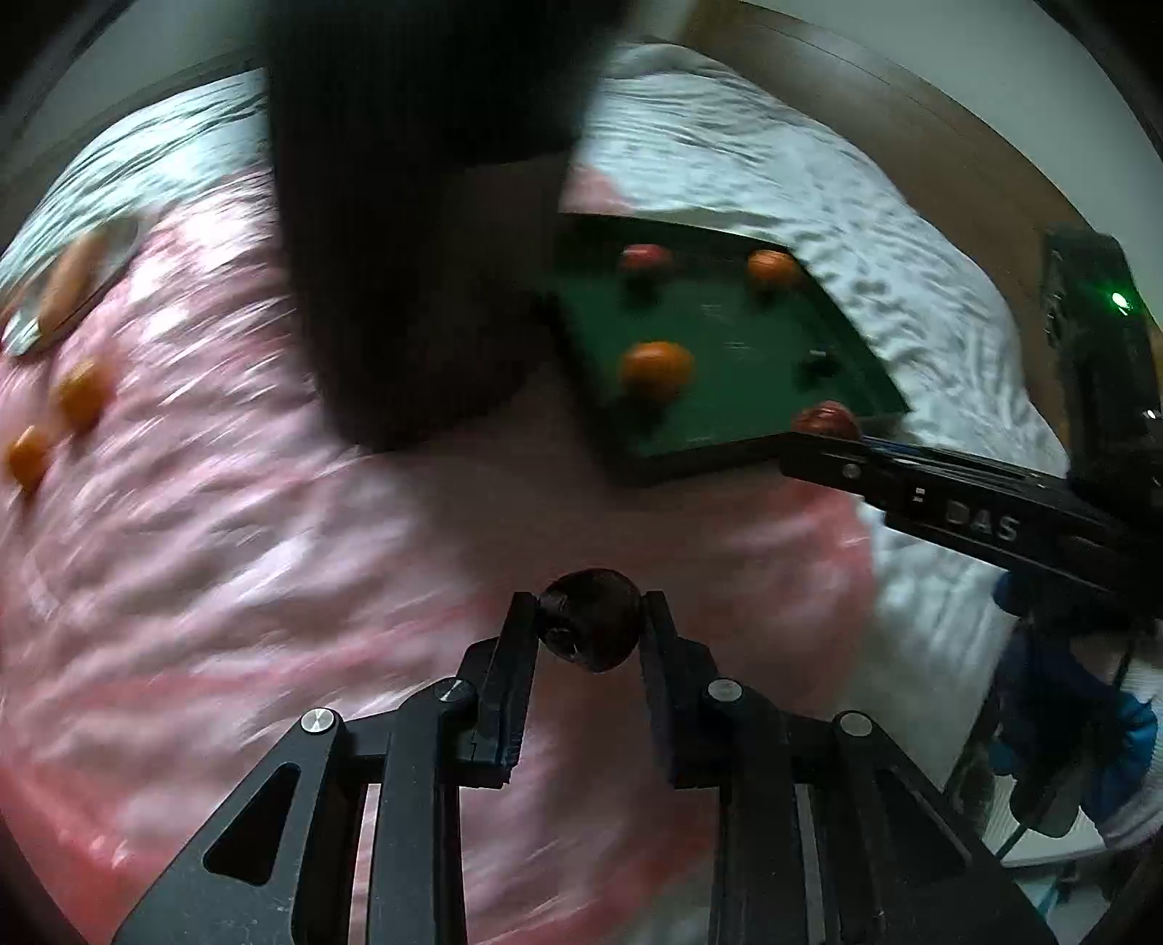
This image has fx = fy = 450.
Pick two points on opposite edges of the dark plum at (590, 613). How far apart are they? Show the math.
Actual size ≈ 2.6 cm
Edge pixels: (569, 662), (610, 569)
Size in pixels = sqrt((610 - 569)^2 + (662 - 569)^2) = 102 px
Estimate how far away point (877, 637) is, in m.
0.20
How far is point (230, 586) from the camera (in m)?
0.14
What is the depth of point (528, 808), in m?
0.13
